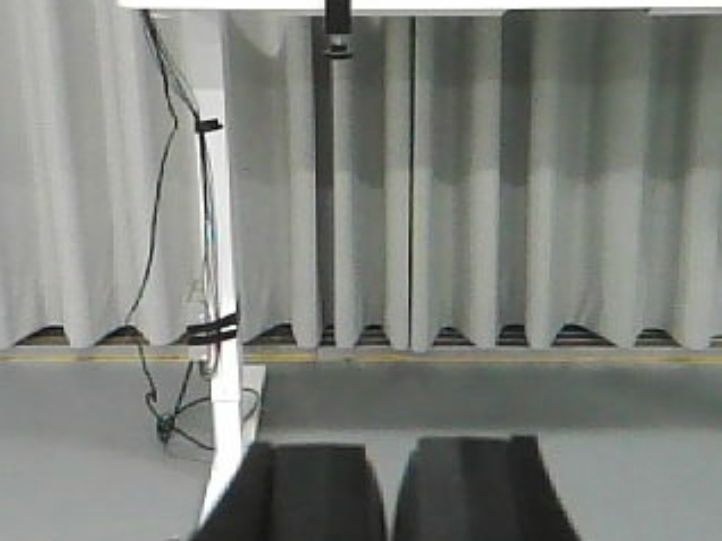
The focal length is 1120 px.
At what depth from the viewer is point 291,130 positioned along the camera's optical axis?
206.4cm

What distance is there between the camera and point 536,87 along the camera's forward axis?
2.023 m

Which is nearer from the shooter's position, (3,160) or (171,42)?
(171,42)

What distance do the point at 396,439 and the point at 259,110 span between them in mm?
657

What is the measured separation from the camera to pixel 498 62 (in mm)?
2001

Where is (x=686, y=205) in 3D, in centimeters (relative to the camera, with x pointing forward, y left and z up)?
(212.0, -62.3, 12.4)

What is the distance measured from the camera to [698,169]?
2.085m

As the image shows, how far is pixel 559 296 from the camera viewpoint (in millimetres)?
2200

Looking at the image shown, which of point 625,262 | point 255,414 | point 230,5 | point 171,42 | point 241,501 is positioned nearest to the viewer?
point 241,501

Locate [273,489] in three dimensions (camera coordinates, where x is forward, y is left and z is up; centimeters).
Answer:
(10.6, 0.8, -2.1)

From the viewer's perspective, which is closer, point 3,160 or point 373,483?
point 373,483

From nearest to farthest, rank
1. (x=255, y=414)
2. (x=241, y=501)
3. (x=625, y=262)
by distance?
(x=241, y=501), (x=255, y=414), (x=625, y=262)

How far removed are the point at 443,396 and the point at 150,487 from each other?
575mm

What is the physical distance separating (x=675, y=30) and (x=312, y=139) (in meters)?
0.689

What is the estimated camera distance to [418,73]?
2.001 meters

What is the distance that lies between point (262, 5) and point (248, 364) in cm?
106.5

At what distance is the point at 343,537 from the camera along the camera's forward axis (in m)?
0.100

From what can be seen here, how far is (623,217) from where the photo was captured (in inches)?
83.65

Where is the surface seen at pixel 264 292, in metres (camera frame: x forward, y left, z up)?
(2.233, 0.192, -0.043)

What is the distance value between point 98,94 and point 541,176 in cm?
84.8

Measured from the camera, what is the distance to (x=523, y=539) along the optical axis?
9.7cm

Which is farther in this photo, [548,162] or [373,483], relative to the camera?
[548,162]

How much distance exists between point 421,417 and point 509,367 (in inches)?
10.48
